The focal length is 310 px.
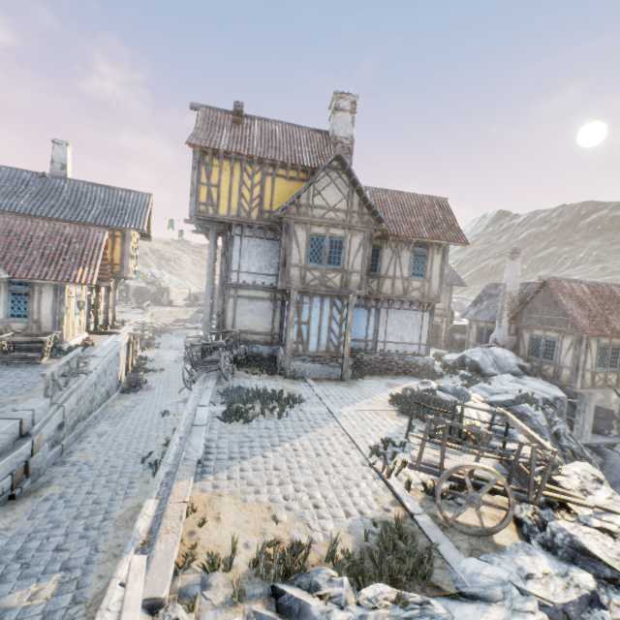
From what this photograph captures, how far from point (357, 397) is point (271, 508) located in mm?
6985

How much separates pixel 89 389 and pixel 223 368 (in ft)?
17.0

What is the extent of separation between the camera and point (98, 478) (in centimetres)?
737

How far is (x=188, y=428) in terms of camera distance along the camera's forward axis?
7973 millimetres

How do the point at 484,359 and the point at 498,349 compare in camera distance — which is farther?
the point at 498,349

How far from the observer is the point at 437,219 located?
16609 millimetres

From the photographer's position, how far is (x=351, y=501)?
18.8 ft

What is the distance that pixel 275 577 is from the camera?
157 inches

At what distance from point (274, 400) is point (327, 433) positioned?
2.84 meters

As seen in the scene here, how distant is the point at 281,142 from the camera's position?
15.7 meters

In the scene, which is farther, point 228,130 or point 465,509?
point 228,130

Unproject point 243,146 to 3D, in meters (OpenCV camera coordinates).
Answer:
(-3.14, -7.72, 14.66)

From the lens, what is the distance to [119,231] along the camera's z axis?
1995 centimetres

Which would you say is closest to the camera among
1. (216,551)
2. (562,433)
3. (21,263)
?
(216,551)

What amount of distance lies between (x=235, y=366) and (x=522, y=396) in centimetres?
1268

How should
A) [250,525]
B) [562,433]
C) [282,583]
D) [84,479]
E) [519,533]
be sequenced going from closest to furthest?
[282,583] → [250,525] → [519,533] → [84,479] → [562,433]

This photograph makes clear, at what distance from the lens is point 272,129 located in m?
16.3

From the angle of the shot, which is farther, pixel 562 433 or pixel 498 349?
pixel 498 349

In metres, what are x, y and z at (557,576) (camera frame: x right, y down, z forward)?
(3.36, 3.62, 4.21)

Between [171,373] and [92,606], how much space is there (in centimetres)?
2231

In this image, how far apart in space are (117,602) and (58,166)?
2531 cm

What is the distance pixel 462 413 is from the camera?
6559 mm

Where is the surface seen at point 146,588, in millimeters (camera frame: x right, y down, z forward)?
(-1891, 3227, 3592)
